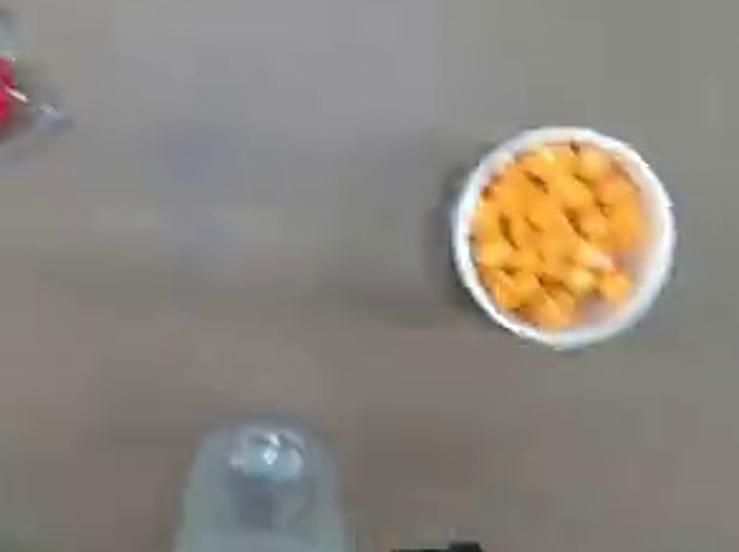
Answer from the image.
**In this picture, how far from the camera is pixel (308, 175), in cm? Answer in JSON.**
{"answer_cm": 58.8}

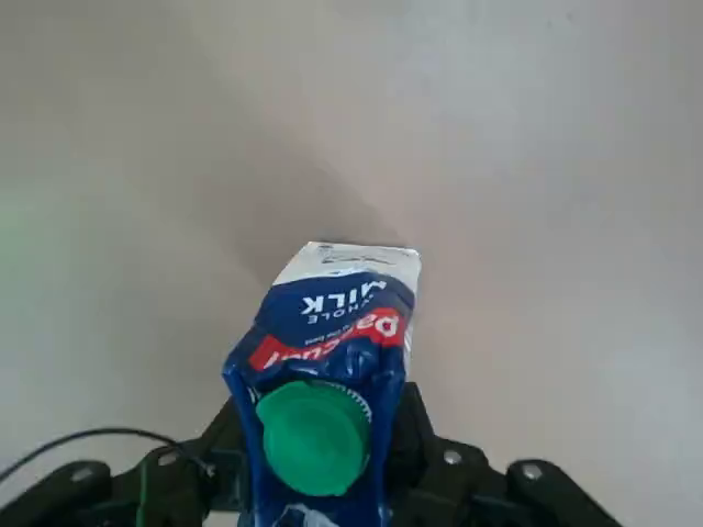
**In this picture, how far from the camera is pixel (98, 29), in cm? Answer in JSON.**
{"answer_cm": 26.8}

